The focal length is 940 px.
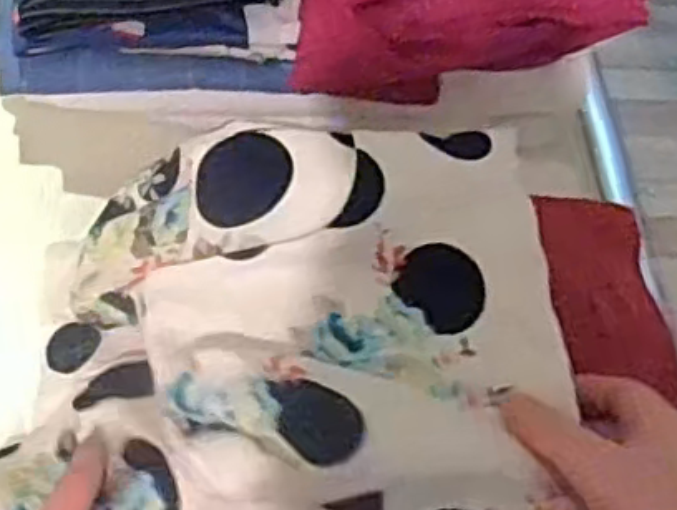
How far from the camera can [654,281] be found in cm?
129.4

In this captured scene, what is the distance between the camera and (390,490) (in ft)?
1.38

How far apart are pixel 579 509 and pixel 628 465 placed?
0.093ft

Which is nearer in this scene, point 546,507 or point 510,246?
point 546,507

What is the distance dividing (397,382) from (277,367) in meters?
0.06

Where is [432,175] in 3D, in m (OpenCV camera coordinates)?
(0.046, -0.041, 0.483)

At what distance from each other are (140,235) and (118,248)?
0.02m

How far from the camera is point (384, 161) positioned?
0.48 m

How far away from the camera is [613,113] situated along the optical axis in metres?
1.32

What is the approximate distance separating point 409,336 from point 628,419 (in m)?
0.10

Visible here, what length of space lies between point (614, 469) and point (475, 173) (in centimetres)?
15.2

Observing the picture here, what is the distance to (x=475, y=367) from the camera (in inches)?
18.24

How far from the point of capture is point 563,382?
0.47m

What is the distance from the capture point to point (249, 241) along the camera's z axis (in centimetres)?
46.6

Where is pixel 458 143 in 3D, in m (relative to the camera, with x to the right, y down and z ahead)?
(0.061, -0.058, 0.498)

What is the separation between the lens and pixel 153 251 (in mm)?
513

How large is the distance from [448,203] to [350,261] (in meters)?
0.06

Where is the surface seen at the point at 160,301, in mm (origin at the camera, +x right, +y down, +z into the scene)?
(-86, 22, 451)

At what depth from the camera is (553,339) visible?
47.6 cm
